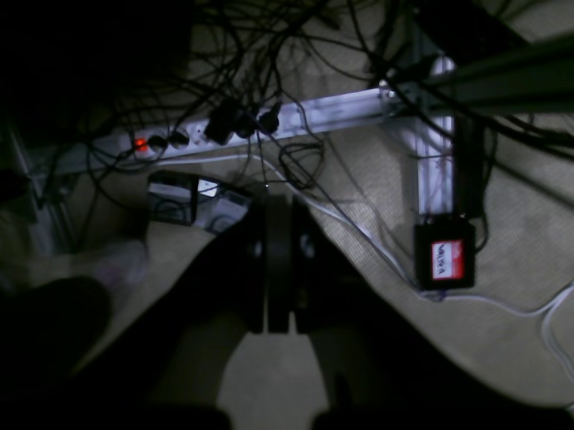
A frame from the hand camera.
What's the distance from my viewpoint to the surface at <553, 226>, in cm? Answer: 64.3 centimeters.
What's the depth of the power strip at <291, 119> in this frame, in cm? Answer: 55.6 centimeters.
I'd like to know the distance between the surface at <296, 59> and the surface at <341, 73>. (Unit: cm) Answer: 8.3 centimeters.
